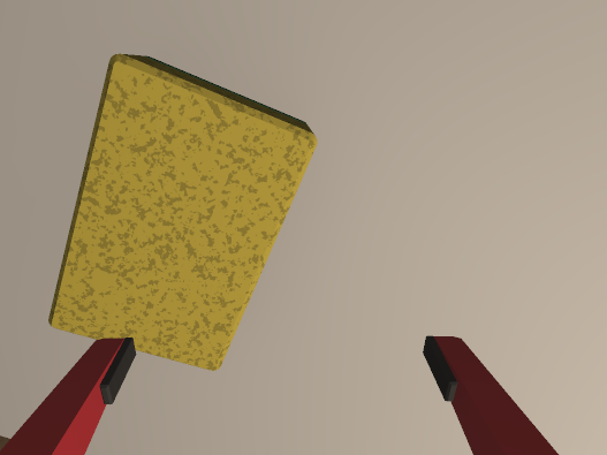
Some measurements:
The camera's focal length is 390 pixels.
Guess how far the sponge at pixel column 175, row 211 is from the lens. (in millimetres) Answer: 122 millimetres.
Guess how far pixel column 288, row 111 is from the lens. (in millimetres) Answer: 142 millimetres.
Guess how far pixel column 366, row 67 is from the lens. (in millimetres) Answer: 139 millimetres.
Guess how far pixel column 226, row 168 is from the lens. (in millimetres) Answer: 119 millimetres.
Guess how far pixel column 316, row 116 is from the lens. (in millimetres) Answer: 144 millimetres.
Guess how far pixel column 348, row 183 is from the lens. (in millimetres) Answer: 155 millimetres.
